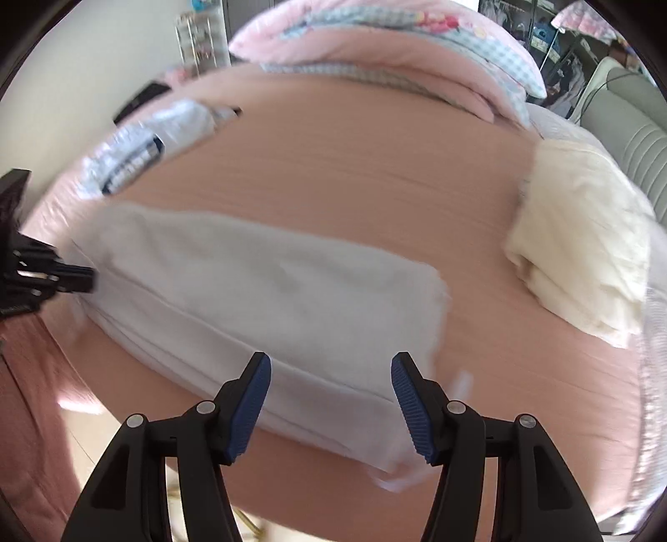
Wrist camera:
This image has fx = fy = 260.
Depth estimate for the soft white cloth garment at pixel x=271, y=300, please. 190 mm
depth of the bed at pixel x=375, y=175 294 mm
How big is the depth gap between the spot at x=376, y=162 and the spot at x=295, y=426? 160 mm
Estimate the true distance between the bed at pixel x=375, y=175 and the soft white cloth garment at pixel x=271, y=300. 208 mm
If I drew a straight line from the spot at x=161, y=184 to the spot at x=376, y=162, how long would it be? 320 mm
Kindly provide the distance between the spot at x=370, y=404 and the spot at x=295, y=426. 51 mm
Does the camera see the spot at x=370, y=404 from a shorter distance than the spot at x=507, y=141? Return a boolean. true
